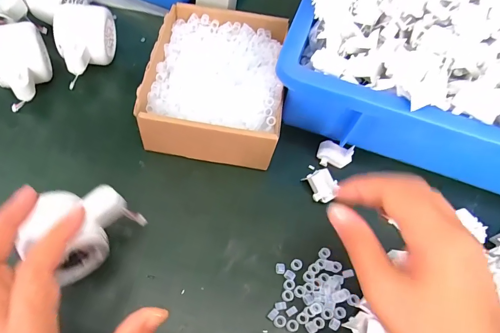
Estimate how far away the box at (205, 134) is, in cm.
34.9
